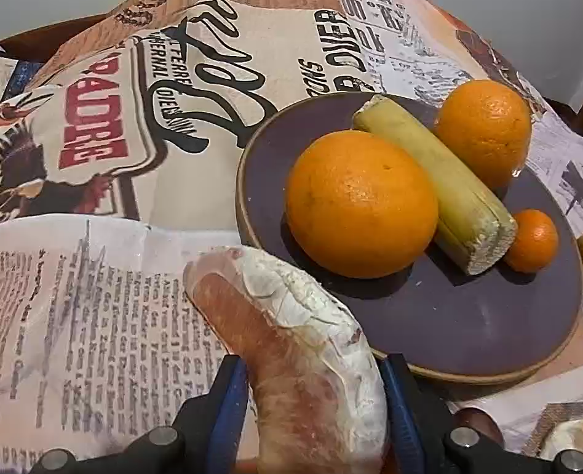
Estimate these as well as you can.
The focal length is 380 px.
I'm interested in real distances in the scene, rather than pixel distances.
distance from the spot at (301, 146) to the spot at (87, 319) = 13.5 cm.
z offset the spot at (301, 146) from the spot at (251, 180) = 2.6 cm.
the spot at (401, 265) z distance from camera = 14.2 cm.
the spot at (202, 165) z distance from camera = 18.7 cm.
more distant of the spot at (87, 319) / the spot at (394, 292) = The spot at (394, 292).
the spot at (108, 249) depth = 14.2 cm.
